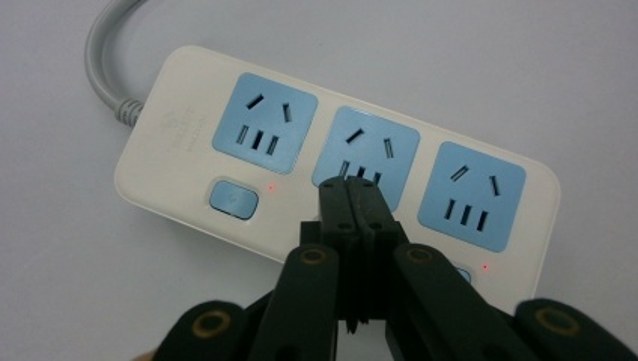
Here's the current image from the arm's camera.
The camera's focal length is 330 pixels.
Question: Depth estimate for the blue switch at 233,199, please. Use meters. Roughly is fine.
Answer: 0.12 m

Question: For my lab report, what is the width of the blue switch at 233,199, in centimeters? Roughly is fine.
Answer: 1 cm

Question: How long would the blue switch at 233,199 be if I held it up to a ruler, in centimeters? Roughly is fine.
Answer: 2 cm

